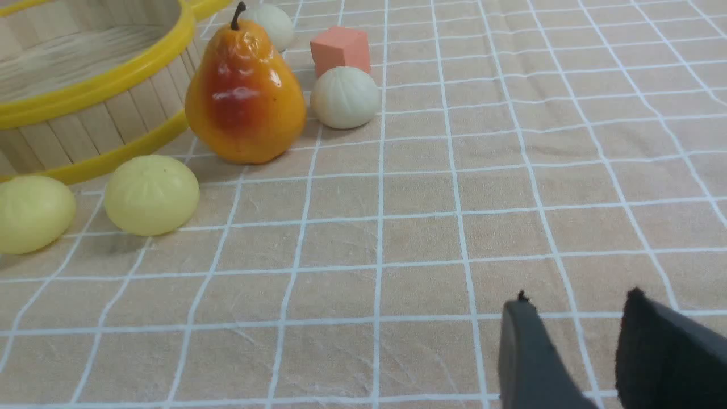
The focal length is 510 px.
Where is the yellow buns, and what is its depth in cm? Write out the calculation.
Location: (34, 212)
Opposite edges: (38, 175), (38, 250)
Size in pixels = 250 − 175 = 75 px
Physical size ≈ 4.8 cm
Distance from the camera = focal length × physical size ÷ size in pixels = 510 × 4.8 ÷ 75 = 32.6 cm
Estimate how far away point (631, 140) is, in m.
0.306
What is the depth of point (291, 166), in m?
0.349
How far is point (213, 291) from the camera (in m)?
0.282
